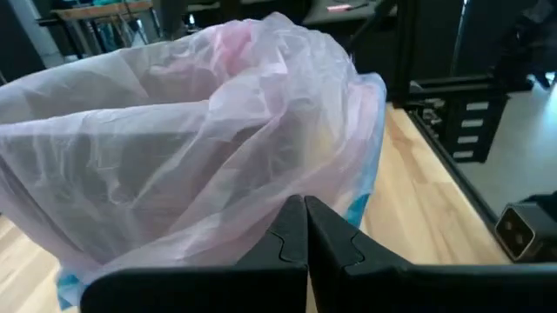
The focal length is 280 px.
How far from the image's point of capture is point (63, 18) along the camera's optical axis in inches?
86.88

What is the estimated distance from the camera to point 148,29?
7.705 feet

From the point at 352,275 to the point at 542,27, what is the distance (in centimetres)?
75.8

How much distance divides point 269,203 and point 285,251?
5.7cm

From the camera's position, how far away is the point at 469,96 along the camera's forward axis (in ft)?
1.96

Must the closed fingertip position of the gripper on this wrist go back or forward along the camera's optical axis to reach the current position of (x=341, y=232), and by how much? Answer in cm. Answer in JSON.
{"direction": "back", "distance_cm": 3.7}

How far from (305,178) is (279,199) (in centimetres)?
1.4

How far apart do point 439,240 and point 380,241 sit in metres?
0.07

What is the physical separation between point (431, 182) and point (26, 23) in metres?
3.96

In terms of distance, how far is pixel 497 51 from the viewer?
2.006 feet

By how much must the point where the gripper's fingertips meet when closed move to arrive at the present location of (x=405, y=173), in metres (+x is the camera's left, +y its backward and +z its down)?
(-0.176, -0.311, 0.002)

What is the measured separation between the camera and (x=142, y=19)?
2303 mm

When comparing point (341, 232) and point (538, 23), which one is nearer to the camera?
point (341, 232)

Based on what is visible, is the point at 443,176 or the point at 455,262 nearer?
the point at 455,262

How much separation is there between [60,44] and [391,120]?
194.21 inches

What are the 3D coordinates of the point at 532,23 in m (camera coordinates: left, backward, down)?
(-0.500, -0.556, -0.271)

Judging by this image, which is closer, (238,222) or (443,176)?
(238,222)

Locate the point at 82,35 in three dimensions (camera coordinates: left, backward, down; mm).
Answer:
(1707, -2396, -1069)

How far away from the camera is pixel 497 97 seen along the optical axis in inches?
23.81

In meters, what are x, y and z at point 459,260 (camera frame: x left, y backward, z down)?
(-0.185, -0.290, 0.105)

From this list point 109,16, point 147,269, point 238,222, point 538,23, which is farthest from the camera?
point 109,16

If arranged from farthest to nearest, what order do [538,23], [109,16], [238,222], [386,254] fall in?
[109,16] → [538,23] → [238,222] → [386,254]

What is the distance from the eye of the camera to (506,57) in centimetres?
59.2

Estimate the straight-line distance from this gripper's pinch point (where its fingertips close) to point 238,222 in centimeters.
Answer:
3.2

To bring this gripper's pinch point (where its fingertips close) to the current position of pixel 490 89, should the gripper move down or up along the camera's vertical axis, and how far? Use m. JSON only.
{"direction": "up", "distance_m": 0.167}

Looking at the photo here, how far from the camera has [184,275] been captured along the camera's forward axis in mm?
34

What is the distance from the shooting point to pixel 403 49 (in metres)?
0.57
